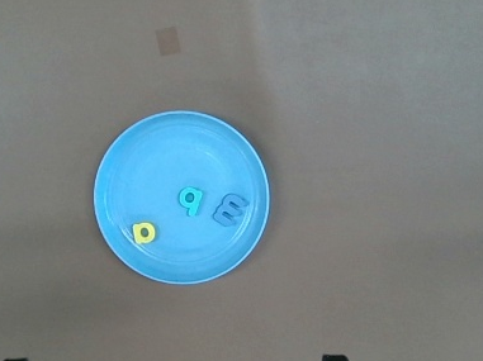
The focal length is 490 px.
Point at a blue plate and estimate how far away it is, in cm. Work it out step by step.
Position in the image: (181, 196)
Edges: (94, 197), (269, 197)
Size in pixels = 269 - 94 = 175 px
Physical size ≈ 19.7 cm
Depth = focal length · physical size / size in pixels = 490 · 19.7 / 175 = 55.2 cm
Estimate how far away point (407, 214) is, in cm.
57.7
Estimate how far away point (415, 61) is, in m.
0.56
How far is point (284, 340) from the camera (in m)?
0.59
